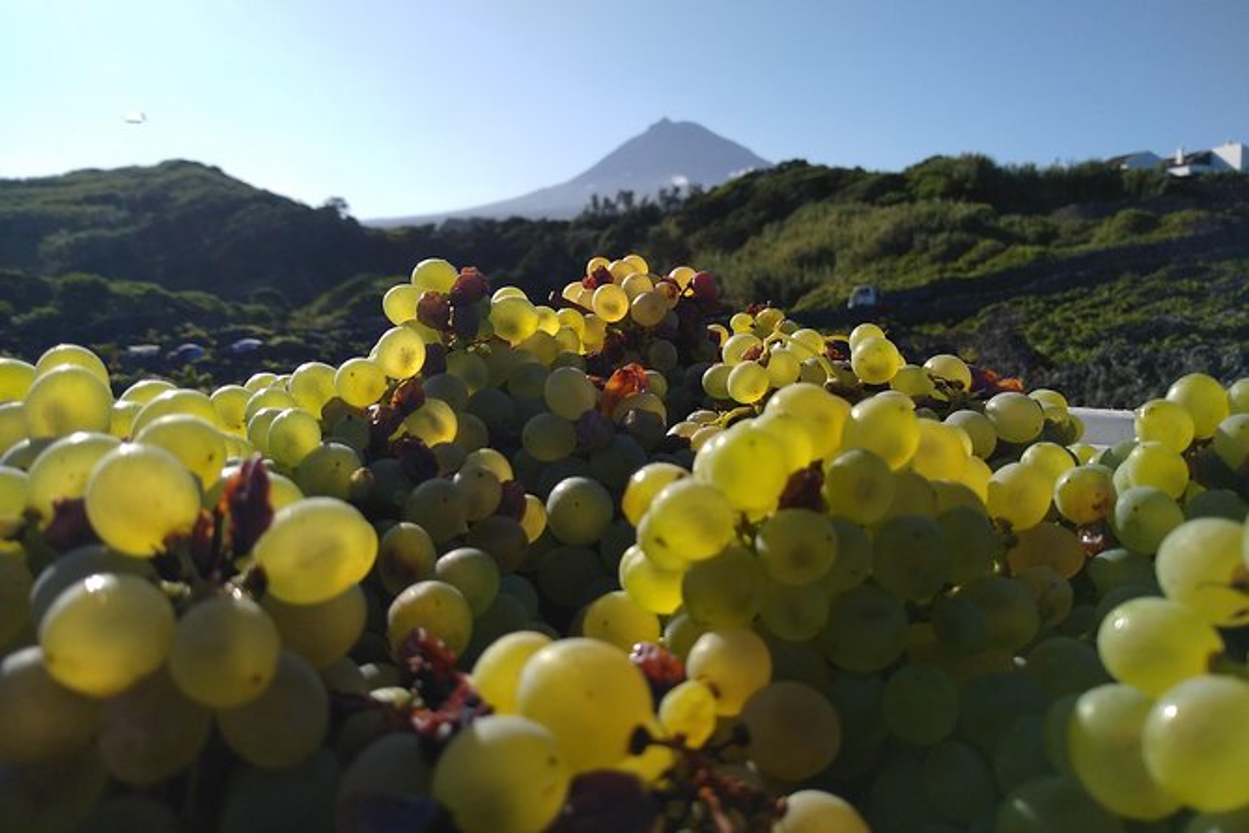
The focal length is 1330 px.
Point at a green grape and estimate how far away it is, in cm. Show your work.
Pixel: (585, 699)
Opposite edges: (538, 650), (628, 751)
Size in pixels = sqrt((628 - 538)^2 + (751 - 650)^2) = 135 px
Physical size ≈ 1.6 cm
Depth = focal length * physical size / size in pixels = 1330 * 1.6 / 135 = 15.8 cm
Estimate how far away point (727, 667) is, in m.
0.159
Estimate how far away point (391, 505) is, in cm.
16.1
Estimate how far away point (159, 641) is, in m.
0.158
